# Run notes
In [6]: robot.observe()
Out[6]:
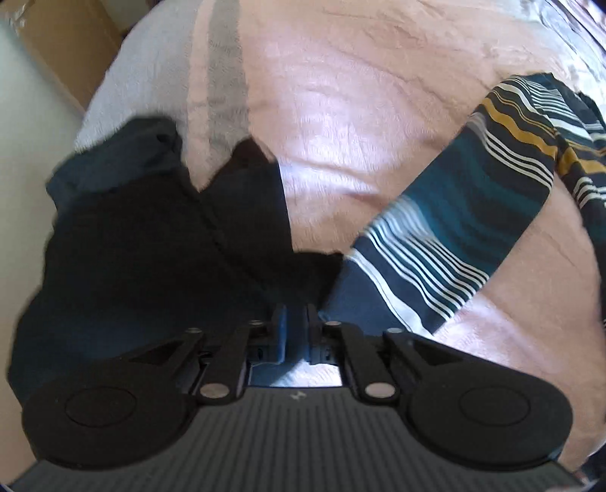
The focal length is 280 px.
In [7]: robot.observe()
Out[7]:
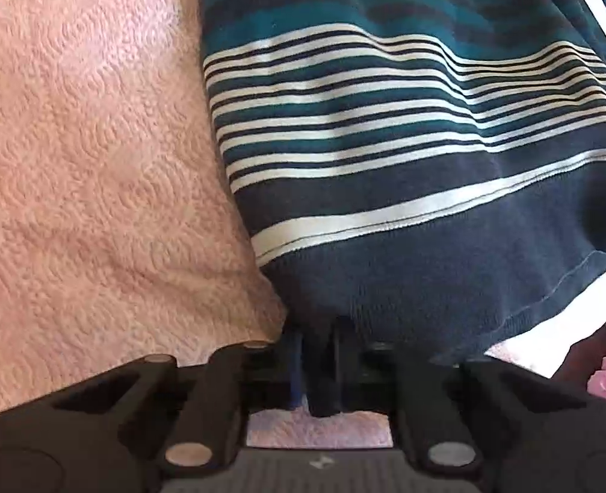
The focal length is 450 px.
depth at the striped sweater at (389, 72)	169 millimetres.
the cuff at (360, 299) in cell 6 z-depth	251 millimetres.
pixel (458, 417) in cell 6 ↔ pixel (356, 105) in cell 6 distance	386 millimetres.
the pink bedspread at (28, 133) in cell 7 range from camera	134 millimetres.
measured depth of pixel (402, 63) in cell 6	384 millimetres.
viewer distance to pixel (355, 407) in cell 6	56 millimetres.
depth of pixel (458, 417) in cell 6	47 millimetres.
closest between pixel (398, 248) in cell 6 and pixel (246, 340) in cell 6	Pixel (246, 340) in cell 6.
